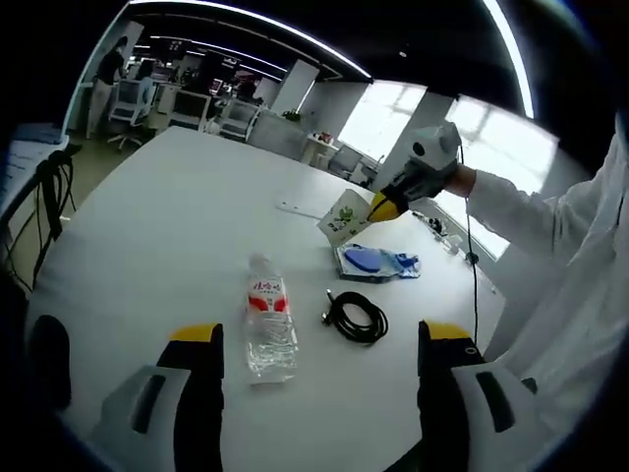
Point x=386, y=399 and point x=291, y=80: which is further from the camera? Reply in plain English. My answer is point x=291, y=80.
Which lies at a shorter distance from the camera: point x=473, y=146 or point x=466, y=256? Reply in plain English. That's point x=466, y=256.
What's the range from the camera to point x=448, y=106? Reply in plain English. Somewhere near 2.3 m.
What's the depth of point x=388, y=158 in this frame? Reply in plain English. Estimated at 3.2 m.
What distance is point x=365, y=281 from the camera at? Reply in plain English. That's 0.4 m.
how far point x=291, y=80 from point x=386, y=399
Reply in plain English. 6.3 m
